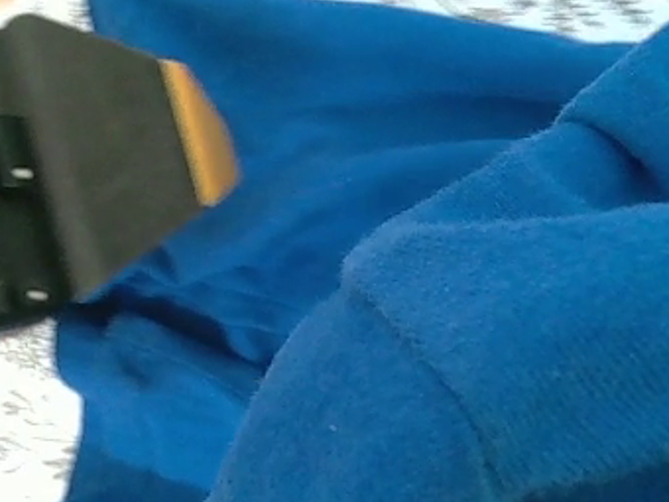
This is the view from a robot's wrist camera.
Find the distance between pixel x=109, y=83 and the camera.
I'd estimate 169 mm.
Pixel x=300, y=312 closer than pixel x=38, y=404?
Yes.
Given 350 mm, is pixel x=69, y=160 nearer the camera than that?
Yes.
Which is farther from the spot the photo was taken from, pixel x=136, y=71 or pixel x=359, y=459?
Probably pixel x=136, y=71.
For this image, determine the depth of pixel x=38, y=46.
It's 160 mm away.
